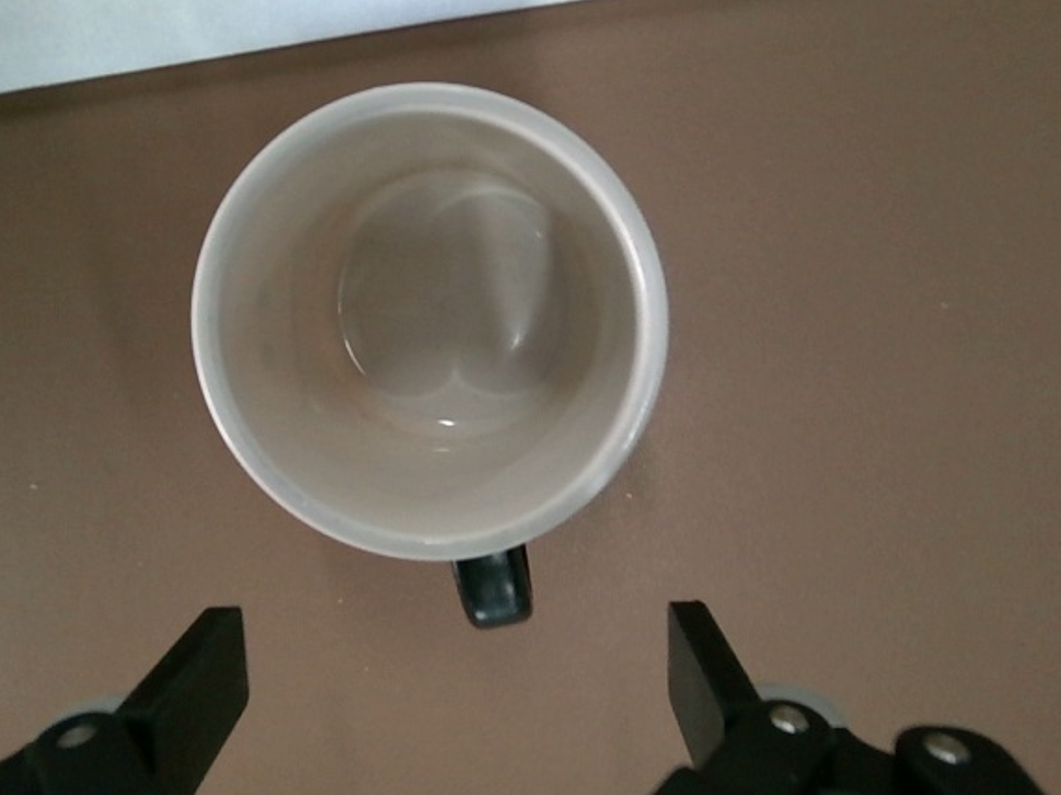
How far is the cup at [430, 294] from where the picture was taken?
about 0.225 meters
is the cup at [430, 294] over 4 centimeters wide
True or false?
true
